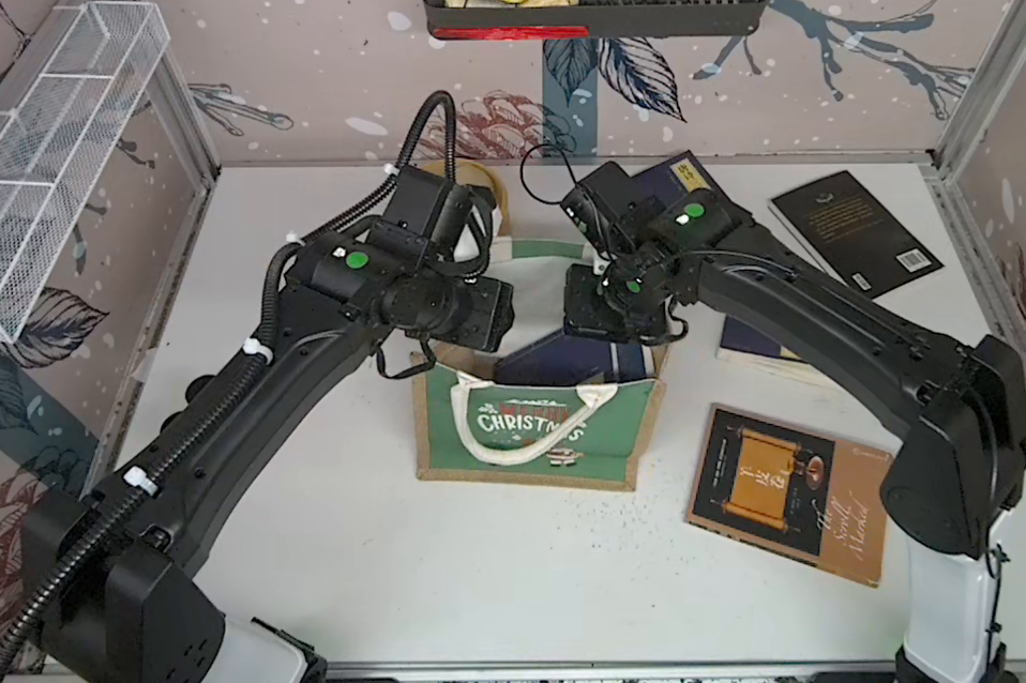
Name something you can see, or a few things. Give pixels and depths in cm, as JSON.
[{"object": "black paperback book", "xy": [838, 208], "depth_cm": 115.0}, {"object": "brown and black cover book", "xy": [785, 488], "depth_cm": 87.8}]
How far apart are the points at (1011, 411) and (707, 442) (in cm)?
44.6
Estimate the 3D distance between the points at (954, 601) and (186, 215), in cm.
113.2
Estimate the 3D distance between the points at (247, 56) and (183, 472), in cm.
82.4
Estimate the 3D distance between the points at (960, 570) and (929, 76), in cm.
83.6
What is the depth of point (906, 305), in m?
1.062
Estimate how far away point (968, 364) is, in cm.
50.6
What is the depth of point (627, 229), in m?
0.659
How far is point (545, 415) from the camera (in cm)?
82.3
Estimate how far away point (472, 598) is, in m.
0.846
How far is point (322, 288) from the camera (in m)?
0.543
